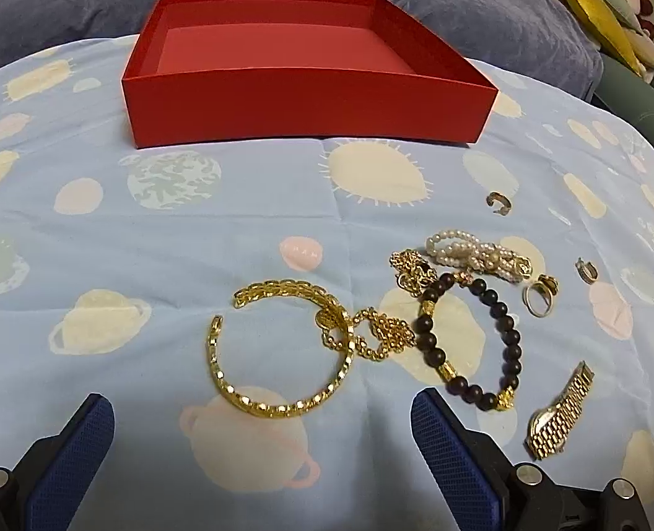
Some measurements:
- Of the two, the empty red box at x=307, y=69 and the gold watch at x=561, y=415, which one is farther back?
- The empty red box.
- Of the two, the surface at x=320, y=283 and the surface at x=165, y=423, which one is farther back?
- The surface at x=320, y=283.
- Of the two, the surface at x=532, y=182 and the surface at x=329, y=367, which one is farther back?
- The surface at x=532, y=182.
